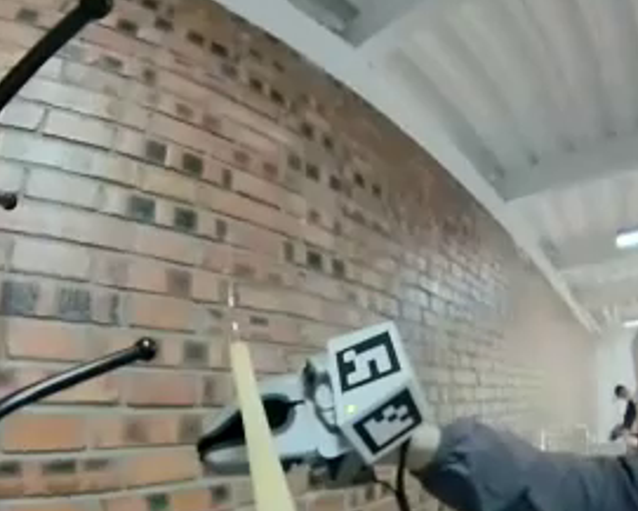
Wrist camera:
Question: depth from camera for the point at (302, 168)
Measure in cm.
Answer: Around 89.8 cm.

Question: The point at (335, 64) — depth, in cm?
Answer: Around 121.3 cm.

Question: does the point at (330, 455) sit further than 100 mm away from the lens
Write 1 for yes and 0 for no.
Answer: 1

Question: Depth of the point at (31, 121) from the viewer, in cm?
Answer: Around 48.6 cm.

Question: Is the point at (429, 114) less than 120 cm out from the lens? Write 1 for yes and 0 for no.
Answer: 0

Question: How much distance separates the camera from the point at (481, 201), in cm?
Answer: Around 194.1 cm.

